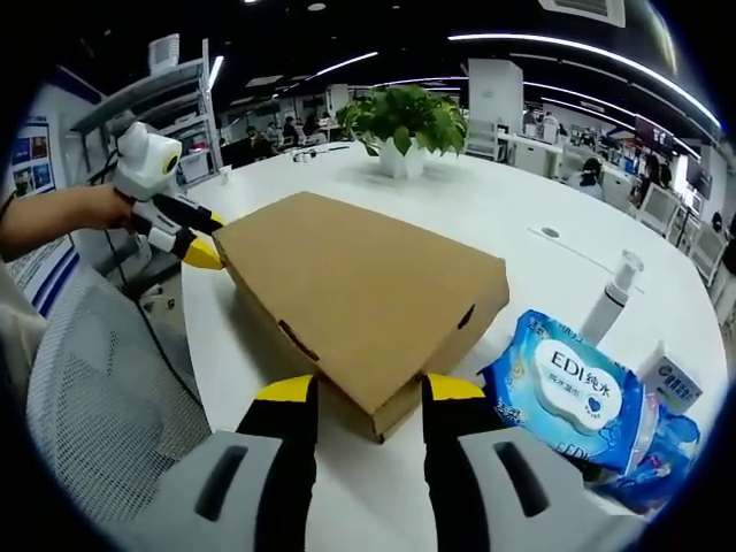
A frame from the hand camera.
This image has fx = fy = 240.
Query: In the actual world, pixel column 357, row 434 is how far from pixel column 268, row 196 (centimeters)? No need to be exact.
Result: It comes to 68 cm.
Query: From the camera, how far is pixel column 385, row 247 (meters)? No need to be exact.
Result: It's 0.19 m away.
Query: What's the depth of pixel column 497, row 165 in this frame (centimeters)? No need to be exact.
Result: I'd estimate 86 cm.
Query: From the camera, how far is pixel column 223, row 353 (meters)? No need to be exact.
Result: I'd say 0.22 m.
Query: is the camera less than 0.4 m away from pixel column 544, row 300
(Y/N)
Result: Y.
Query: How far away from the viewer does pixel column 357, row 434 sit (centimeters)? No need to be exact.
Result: Looks like 16 cm.
